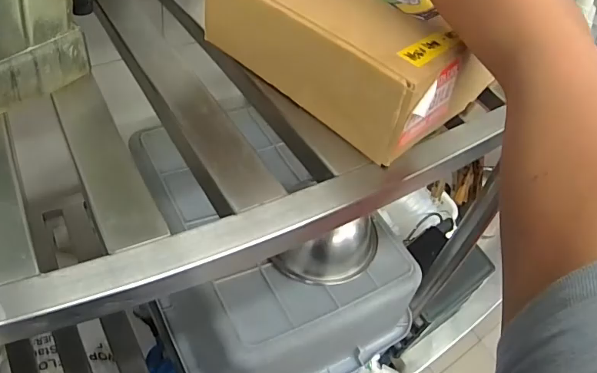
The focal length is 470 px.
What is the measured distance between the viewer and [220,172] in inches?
12.23

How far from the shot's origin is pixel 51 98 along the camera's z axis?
0.329m

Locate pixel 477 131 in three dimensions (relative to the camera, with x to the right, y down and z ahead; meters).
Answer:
(0.165, -0.045, 0.407)

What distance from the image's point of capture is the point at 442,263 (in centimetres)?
72.7

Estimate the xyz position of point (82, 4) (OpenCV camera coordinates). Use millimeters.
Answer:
(-211, -184, 412)

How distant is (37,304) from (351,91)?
24.0cm

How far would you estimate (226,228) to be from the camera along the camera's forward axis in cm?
27.9

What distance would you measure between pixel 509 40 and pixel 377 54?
93 millimetres

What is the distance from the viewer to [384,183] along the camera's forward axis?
0.341 m

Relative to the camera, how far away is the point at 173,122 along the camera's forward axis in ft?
1.132

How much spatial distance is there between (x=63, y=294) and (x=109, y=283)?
1.02 inches

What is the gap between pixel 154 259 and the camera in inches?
9.98

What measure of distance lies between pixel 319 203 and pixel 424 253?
0.633m

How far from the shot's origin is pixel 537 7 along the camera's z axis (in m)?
0.242

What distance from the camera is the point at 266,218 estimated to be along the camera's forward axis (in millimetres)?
291

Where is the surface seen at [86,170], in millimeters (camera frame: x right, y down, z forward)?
(-138, -9, 288)
